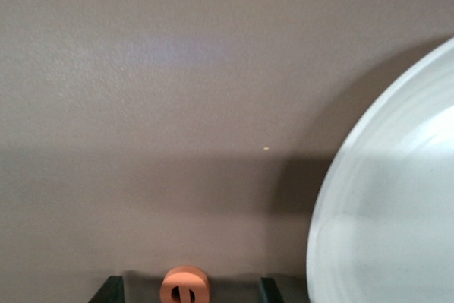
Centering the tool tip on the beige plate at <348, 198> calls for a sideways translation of 7.5 cm right.
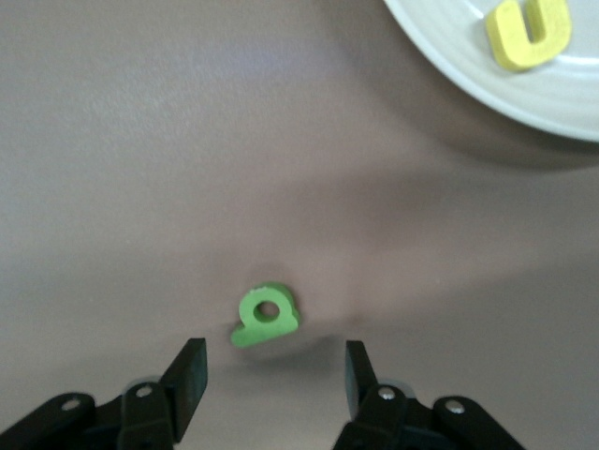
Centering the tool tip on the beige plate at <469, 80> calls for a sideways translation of 6.4 cm right.
